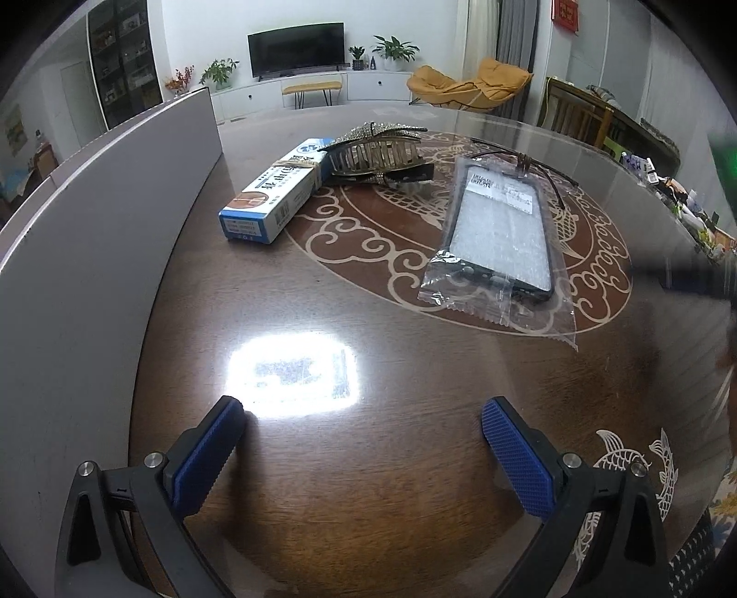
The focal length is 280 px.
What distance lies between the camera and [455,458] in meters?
0.110

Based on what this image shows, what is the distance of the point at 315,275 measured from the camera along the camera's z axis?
0.173 metres

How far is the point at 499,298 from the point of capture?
0.162 m

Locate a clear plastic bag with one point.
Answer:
(502, 239)

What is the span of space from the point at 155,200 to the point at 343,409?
20.2 centimetres

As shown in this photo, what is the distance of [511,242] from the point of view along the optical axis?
7.25 inches

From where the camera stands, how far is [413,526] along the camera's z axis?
0.093 metres

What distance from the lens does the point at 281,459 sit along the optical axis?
111mm

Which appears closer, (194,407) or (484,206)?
(194,407)

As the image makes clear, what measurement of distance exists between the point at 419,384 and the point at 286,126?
451 mm

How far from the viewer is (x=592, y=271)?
0.181 metres

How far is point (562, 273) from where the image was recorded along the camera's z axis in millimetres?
176

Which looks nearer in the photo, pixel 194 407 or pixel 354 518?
pixel 354 518

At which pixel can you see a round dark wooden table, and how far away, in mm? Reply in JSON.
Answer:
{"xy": [369, 460], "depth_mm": 111}

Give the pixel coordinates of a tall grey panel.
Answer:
(92, 239)

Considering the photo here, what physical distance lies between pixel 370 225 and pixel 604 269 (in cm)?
21.1

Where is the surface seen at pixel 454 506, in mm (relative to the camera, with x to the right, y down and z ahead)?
(38, 82, 97)

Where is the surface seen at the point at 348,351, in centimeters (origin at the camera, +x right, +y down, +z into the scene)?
(-0.9, 1.8, 14.3)

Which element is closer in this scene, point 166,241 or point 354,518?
point 354,518

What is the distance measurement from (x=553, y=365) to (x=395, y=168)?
19.5 centimetres
